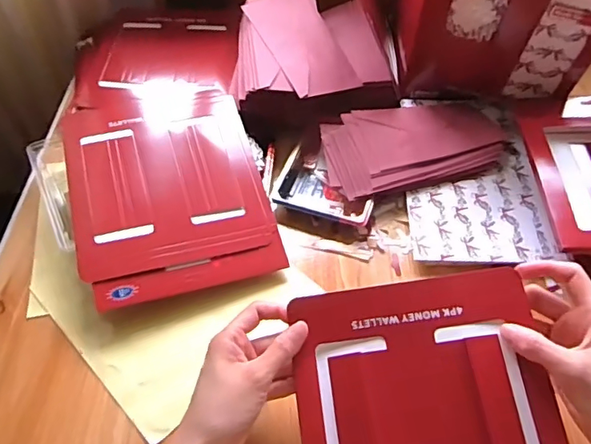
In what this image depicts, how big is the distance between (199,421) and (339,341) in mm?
127

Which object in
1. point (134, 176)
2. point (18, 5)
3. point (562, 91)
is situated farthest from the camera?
point (18, 5)

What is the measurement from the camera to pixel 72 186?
543mm

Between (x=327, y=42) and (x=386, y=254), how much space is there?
0.290 meters

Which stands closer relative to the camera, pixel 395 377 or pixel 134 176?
pixel 395 377

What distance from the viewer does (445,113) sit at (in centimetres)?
65.1

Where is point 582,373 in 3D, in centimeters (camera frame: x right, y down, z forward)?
(20.1, 10.6, 35.5)

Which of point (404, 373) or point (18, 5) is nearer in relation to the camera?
point (404, 373)

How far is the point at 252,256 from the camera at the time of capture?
1.750 ft

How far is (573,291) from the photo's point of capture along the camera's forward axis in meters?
0.403

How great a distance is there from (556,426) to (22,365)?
1.517 ft

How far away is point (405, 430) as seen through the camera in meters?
0.389

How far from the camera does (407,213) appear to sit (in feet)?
1.895

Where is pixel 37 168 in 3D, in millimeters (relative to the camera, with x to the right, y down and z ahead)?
(-298, -61, 585)

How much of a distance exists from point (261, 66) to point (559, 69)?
0.356 m

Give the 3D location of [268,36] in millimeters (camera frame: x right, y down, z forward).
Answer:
(-34, -235, 644)

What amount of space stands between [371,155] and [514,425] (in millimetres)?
319

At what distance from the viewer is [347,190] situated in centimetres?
57.6

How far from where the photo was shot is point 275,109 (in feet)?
2.168

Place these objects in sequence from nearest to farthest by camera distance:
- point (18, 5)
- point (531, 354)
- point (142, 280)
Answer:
point (531, 354) < point (142, 280) < point (18, 5)

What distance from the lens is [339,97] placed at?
26.06 inches

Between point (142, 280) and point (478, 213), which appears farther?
point (478, 213)

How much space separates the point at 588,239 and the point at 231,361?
357 mm
